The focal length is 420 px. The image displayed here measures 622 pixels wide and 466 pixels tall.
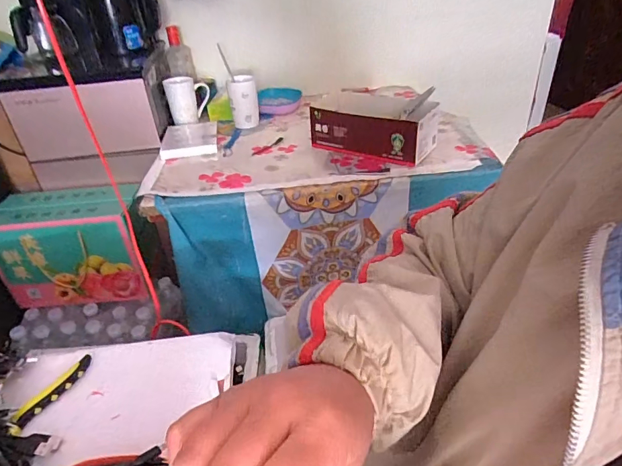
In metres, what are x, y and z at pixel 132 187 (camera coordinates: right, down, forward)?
(-0.433, -0.112, 1.030)

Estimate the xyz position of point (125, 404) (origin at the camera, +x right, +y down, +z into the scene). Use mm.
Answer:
(-205, 189, 468)

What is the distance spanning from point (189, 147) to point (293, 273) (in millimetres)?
372

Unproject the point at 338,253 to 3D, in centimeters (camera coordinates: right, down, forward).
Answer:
(5.9, 4.3, 89.6)

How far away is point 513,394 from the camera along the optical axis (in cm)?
22.8

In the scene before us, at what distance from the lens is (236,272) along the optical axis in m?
0.902

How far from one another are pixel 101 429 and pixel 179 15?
98.4 cm

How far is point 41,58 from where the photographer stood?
1.017 m

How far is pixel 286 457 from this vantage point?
6.58 inches

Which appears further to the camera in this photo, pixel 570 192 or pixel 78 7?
pixel 78 7

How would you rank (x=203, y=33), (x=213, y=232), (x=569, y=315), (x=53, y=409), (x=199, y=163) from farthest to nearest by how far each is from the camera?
(x=203, y=33) > (x=199, y=163) > (x=213, y=232) > (x=53, y=409) > (x=569, y=315)

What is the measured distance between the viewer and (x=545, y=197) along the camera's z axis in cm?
24.4

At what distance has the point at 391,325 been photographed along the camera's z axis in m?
0.266

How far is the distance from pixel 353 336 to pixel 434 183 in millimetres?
615

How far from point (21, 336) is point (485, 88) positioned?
1.529 m

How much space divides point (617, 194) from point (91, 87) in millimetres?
928

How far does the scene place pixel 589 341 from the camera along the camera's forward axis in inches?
6.86

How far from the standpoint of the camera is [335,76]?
128.6 cm

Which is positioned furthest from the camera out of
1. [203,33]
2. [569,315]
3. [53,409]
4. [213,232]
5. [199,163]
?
[203,33]

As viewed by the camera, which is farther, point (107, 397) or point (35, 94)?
point (35, 94)

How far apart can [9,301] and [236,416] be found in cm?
102.4

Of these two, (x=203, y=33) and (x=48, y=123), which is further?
(x=203, y=33)

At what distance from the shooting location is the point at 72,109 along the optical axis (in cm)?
92.2
